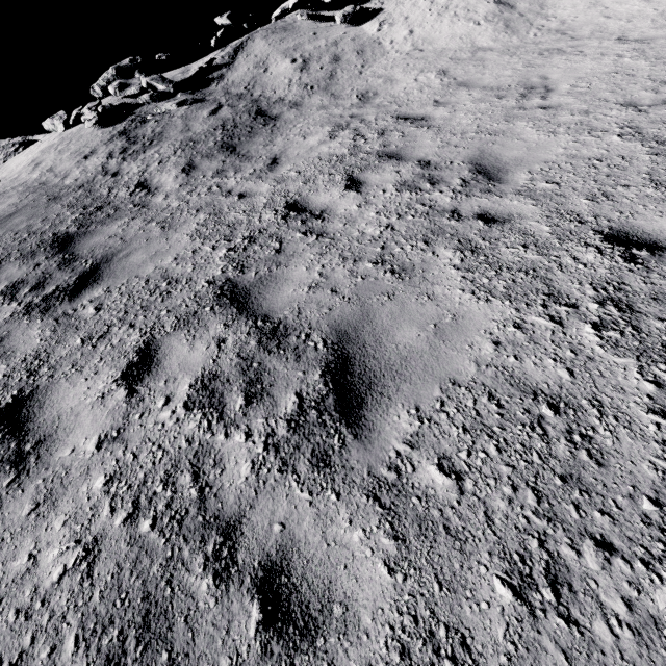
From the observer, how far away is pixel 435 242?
3.84 metres

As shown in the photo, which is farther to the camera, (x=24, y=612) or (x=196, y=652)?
(x=24, y=612)

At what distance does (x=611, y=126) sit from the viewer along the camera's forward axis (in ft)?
16.7

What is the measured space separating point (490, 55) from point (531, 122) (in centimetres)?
539

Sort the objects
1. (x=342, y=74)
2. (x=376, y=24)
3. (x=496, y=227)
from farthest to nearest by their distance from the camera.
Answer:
(x=376, y=24) → (x=342, y=74) → (x=496, y=227)

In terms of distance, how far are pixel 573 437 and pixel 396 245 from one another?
266cm

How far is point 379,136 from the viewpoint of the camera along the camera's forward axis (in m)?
6.78

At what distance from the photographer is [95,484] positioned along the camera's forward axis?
226cm

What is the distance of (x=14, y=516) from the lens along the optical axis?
2180 mm

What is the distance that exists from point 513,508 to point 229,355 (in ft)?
7.79

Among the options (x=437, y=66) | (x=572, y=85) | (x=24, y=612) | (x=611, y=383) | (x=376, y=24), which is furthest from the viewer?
(x=376, y=24)

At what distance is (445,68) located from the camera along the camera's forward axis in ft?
30.1

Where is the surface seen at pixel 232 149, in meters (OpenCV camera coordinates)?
(-2.35, -4.30, 7.80)

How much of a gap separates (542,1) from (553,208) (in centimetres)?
1295

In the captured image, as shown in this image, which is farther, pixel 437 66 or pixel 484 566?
pixel 437 66

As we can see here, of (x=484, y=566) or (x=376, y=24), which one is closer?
(x=484, y=566)

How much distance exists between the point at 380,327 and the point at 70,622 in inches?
105

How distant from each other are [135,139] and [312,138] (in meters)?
5.25

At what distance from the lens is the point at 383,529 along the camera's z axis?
1.80 metres

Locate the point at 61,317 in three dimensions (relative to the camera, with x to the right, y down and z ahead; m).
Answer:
(-3.18, -0.18, 3.91)

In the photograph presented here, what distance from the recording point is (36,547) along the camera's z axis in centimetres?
201

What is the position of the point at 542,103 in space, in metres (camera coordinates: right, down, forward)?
(4.01, -4.39, 6.38)

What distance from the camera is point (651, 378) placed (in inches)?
86.5
